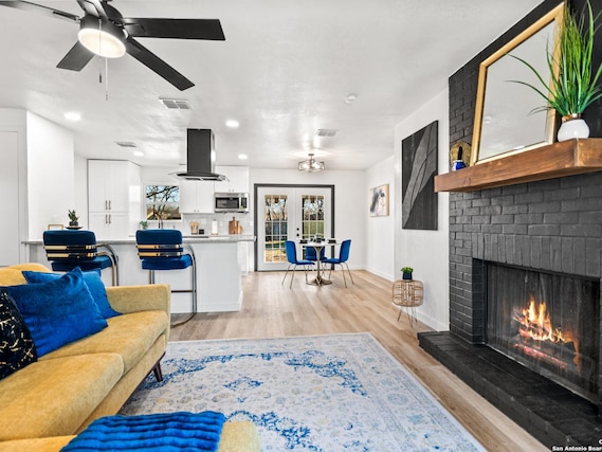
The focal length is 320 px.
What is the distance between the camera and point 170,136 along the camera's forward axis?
496 centimetres

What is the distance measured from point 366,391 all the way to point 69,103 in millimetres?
4220

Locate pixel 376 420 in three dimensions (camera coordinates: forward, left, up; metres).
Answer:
(1.85, -0.44, -1.13)

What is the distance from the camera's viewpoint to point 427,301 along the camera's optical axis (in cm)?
357

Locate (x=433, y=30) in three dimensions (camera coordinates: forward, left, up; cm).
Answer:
(227, -95, 140)

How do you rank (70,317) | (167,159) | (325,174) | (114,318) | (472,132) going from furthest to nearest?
1. (325,174)
2. (167,159)
3. (472,132)
4. (114,318)
5. (70,317)

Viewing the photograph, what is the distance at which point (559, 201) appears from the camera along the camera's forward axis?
6.14 feet

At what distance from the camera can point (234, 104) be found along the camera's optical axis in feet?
12.1

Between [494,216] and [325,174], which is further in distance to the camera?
[325,174]

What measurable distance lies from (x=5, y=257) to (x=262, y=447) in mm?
4044

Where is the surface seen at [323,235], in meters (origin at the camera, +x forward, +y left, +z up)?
(7.92, -0.55, -0.23)

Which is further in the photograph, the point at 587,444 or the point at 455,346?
the point at 455,346

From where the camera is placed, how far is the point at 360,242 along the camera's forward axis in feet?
26.2

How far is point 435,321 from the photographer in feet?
11.2

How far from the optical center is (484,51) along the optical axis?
2514 millimetres

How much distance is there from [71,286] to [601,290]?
2.92 metres

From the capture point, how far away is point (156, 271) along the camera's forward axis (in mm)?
4077

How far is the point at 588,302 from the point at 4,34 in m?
4.24

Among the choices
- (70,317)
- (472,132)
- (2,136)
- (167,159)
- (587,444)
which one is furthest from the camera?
(167,159)

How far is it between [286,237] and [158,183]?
3163 millimetres

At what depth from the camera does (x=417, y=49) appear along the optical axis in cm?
251

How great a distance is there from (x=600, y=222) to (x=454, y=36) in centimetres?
162

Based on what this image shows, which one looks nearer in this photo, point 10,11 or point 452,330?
point 10,11
